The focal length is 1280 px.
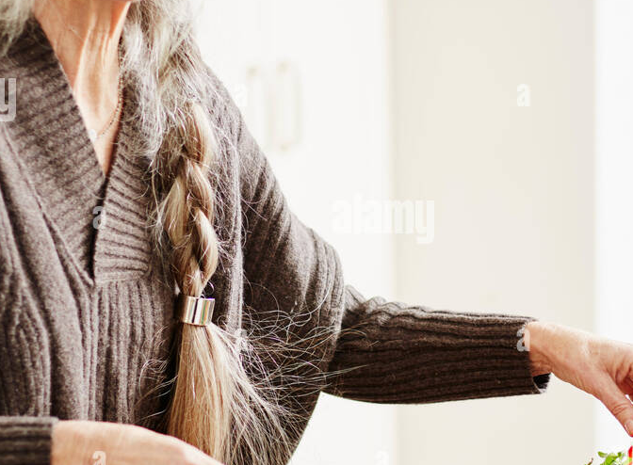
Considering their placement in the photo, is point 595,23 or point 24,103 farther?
point 595,23

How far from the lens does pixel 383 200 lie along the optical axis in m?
2.89

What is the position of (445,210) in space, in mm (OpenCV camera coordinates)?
(285, -49, 2837)

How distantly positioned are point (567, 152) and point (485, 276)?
33 cm

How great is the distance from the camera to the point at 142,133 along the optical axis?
135 cm

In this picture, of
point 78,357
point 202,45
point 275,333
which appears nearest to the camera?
point 78,357

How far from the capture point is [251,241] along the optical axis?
1471 mm

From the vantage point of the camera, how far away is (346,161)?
9.06ft

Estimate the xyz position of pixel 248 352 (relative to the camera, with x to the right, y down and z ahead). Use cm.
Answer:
(-8, 13, 143)

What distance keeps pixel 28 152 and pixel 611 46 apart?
1662mm

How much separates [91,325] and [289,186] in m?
1.37

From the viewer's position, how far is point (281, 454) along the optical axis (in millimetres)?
1496

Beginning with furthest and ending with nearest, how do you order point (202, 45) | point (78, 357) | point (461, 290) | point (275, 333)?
point (461, 290)
point (202, 45)
point (275, 333)
point (78, 357)

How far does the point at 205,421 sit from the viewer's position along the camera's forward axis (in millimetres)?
1309

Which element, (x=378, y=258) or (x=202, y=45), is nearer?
(x=202, y=45)

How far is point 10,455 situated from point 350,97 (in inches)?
70.8

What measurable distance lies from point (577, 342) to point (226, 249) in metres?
0.40

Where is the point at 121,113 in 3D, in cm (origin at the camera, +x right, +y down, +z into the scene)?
(-20, -13, 137)

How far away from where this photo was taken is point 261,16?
8.34ft

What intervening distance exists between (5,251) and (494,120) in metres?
1.71

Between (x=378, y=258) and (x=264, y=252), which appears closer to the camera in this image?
(x=264, y=252)

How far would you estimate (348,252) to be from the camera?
276cm

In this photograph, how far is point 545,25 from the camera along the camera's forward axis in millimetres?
2642
